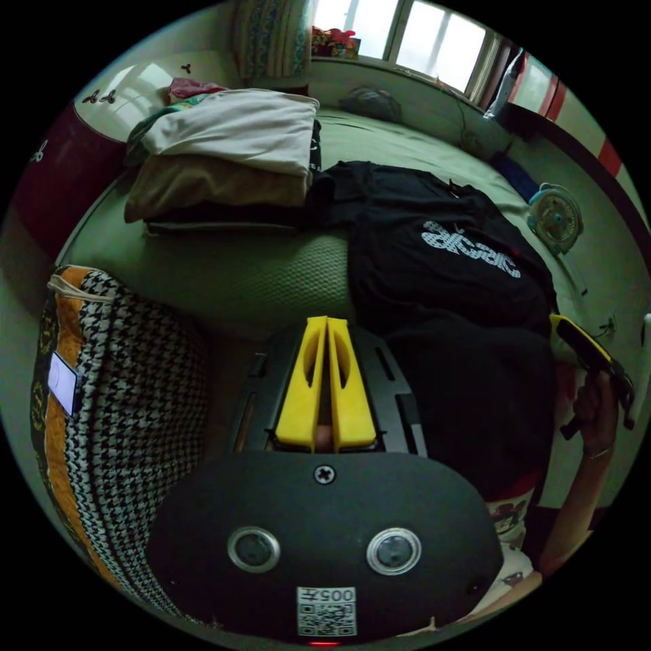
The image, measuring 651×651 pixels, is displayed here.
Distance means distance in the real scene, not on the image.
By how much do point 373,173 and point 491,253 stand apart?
15.65 inches

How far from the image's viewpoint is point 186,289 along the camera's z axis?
31.2 cm

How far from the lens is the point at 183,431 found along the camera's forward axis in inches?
19.91

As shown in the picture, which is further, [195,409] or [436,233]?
[195,409]

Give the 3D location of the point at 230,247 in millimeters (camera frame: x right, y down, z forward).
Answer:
(-183, -157, 314)

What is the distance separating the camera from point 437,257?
0.34 m

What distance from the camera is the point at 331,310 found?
33.2cm

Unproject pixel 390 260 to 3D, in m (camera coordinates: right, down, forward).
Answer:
(0.120, -0.133, 0.337)

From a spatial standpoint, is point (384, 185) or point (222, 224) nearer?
point (222, 224)

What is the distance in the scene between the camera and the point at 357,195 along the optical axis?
1.217 ft

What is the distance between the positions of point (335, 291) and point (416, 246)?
20.1 cm

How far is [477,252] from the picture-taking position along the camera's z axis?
1.237 ft

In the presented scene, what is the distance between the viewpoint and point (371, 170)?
0.42m

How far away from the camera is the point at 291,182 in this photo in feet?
0.84

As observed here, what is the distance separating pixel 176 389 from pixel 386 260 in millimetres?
679

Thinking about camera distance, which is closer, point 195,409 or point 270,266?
point 270,266

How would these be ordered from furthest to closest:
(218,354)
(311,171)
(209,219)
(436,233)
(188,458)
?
(218,354)
(188,458)
(436,233)
(311,171)
(209,219)

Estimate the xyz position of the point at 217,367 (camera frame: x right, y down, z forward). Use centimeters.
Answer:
(-47.3, 15.8, 73.0)

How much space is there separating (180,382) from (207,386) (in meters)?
0.18

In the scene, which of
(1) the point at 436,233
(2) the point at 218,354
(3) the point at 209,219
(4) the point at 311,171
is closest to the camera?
(3) the point at 209,219

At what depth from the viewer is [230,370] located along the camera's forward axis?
73.8cm

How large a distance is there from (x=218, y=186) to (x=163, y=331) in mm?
419

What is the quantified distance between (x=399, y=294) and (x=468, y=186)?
625 millimetres
